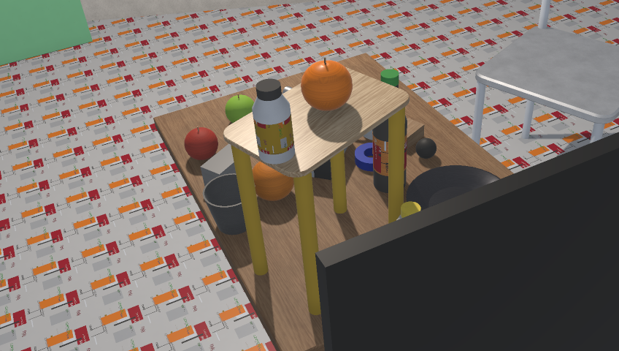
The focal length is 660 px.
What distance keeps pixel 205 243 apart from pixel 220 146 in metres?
0.920

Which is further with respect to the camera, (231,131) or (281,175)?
(281,175)

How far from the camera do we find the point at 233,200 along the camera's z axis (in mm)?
1181

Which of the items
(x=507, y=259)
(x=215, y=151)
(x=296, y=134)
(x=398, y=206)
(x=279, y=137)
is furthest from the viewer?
(x=215, y=151)

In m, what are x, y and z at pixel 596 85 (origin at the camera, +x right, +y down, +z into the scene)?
(0.850, -0.267, 1.952)

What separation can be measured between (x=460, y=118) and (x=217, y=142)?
5.214 feet

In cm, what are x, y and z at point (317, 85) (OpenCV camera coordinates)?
(1.1, -11.9, 87.8)

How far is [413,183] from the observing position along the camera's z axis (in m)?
1.183

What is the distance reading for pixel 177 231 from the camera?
227.3 centimetres

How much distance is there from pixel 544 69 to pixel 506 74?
11.9 centimetres

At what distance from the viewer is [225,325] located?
1938 millimetres

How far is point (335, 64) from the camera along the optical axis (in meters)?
0.891

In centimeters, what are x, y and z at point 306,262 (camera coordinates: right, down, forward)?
(-0.4, 12.2, 92.6)

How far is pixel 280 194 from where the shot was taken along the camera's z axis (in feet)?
3.851

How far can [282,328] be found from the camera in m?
0.979

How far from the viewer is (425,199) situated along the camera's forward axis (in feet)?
3.842

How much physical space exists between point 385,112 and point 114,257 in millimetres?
1537

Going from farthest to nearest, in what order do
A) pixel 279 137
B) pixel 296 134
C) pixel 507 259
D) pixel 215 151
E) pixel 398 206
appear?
pixel 215 151, pixel 398 206, pixel 296 134, pixel 279 137, pixel 507 259

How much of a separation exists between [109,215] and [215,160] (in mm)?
1267

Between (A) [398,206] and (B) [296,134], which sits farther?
(A) [398,206]

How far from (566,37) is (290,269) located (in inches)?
61.06

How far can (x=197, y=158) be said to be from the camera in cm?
130.0

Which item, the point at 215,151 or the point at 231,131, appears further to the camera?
the point at 215,151
